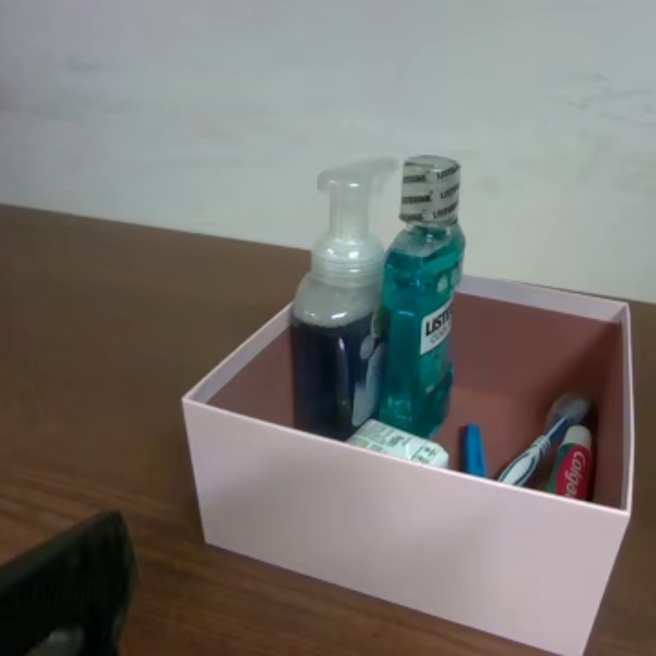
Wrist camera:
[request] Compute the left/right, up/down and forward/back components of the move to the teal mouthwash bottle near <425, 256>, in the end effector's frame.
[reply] Right by 0.3 centimetres, down by 2.5 centimetres, forward by 23.0 centimetres.
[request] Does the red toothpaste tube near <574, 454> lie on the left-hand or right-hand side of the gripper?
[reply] Right.
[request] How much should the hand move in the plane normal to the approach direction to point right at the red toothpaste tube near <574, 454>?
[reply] Right by 9.3 centimetres, down by 14.6 centimetres.
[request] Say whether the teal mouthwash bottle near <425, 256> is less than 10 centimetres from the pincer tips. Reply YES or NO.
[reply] NO.
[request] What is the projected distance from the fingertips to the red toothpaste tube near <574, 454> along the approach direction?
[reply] 22.0 centimetres.
